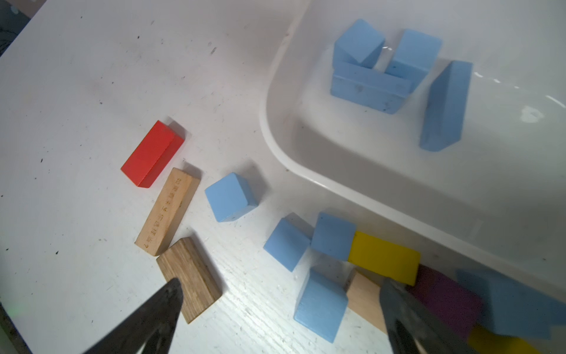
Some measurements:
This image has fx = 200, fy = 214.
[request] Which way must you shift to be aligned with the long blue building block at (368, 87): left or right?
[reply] right
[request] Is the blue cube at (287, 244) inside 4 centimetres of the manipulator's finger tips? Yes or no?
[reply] no
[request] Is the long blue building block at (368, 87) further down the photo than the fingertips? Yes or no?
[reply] no
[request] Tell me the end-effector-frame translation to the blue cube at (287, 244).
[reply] right by 0.004 metres, down by 0.033 metres, forward by 0.061 metres
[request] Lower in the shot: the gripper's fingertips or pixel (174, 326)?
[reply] pixel (174, 326)
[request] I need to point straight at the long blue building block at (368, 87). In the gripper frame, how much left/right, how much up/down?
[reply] right by 0.070 metres, up by 0.075 metres
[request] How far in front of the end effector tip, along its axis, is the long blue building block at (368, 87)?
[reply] approx. 0.114 metres
